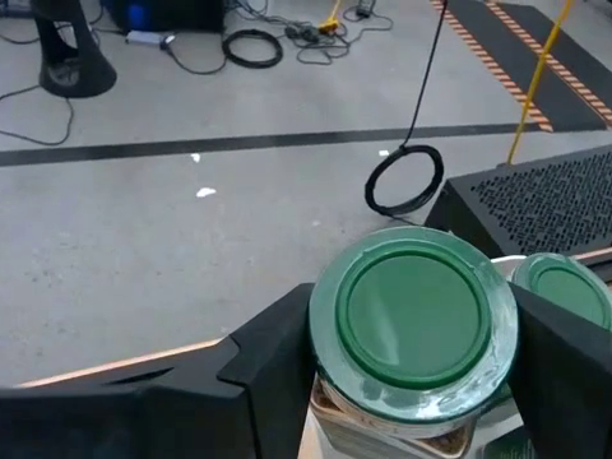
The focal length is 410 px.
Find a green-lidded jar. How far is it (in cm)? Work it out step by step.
Pixel: (413, 306)
Edges: (311, 332), (517, 332)
Apparent size = 517 - 311 = 206 px
Physical size ≈ 4.0 cm
Distance from the camera = focal length * physical size / apparent size = 410 * 4.0 / 206 = 8.0 cm
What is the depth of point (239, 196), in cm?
137.3
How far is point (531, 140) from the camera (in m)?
2.00
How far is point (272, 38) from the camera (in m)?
2.02
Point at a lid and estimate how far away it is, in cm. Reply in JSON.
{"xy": [550, 274], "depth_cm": 15.6}
